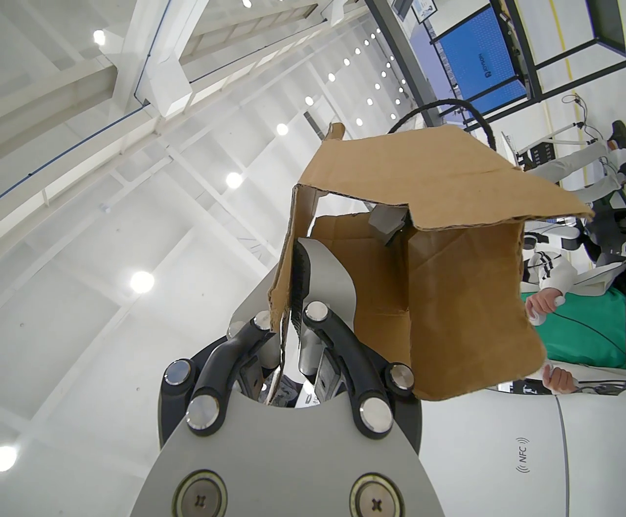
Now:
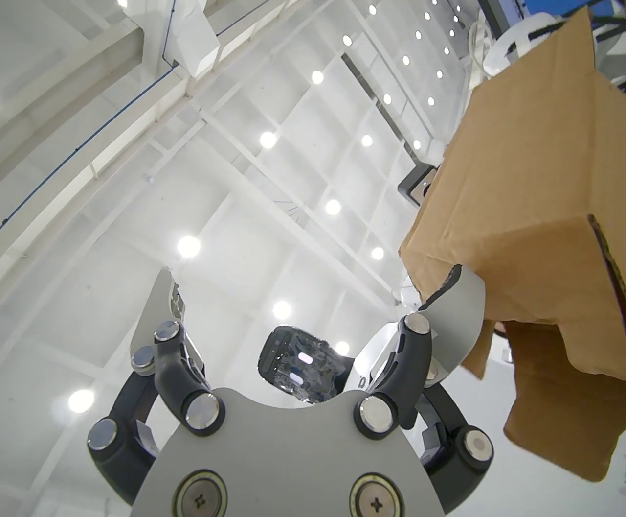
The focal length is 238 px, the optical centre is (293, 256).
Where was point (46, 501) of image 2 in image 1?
out of view
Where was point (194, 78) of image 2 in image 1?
[164, 117]
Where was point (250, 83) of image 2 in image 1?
[220, 127]
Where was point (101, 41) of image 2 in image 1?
[72, 74]
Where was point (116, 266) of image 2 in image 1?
[54, 302]
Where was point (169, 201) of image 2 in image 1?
[125, 233]
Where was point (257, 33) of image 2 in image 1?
[230, 85]
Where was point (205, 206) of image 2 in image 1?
[163, 240]
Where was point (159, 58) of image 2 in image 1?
[131, 95]
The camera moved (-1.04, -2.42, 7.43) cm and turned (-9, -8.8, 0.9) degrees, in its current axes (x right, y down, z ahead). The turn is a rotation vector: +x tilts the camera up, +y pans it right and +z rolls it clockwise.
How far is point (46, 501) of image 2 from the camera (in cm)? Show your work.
Same point in image 1: out of view, so can't triangulate
Depth ≈ 326.6 cm
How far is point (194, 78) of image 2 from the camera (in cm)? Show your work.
Same point in image 1: (164, 117)
Lens distortion: too large to triangulate
Depth ≈ 377.3 cm
